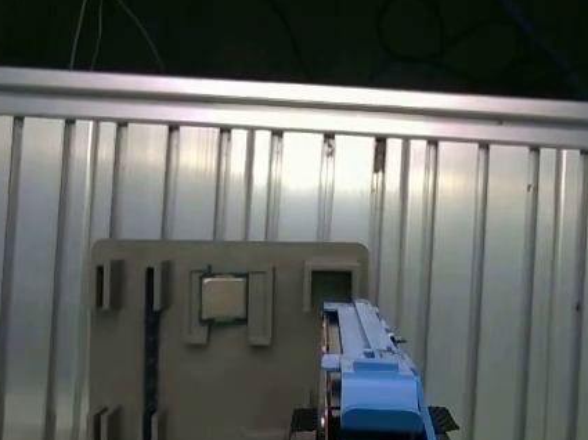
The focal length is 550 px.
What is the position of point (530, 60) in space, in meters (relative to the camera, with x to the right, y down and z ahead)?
(0.555, -0.375, 1.250)

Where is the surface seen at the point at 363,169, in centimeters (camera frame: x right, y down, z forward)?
(5.4, -3.9, 42.3)

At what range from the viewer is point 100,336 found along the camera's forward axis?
42.0 cm

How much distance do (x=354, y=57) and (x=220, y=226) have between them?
94.3 cm

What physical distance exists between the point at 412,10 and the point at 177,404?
1.11m

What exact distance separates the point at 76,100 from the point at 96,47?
0.97m

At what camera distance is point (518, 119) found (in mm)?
418

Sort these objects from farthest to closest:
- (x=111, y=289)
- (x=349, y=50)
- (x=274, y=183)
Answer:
(x=349, y=50)
(x=274, y=183)
(x=111, y=289)

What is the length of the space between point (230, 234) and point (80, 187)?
0.397ft

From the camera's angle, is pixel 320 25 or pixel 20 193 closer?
pixel 20 193

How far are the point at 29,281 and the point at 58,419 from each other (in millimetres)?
108

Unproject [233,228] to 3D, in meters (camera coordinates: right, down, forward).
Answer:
(-0.046, 0.007, 0.426)

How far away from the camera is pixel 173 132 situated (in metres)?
0.43

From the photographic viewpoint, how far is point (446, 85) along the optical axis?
49.54 inches

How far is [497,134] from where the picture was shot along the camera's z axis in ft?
1.37

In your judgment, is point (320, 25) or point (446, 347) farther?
point (320, 25)

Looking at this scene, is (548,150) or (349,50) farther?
(349,50)

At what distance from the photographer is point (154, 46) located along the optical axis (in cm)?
129.6

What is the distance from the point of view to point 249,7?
1.28 metres

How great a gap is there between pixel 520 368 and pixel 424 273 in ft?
0.35

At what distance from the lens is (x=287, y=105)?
42.8 centimetres

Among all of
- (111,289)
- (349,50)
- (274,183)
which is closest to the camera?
(111,289)

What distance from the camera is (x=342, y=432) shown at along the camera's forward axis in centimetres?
12.2
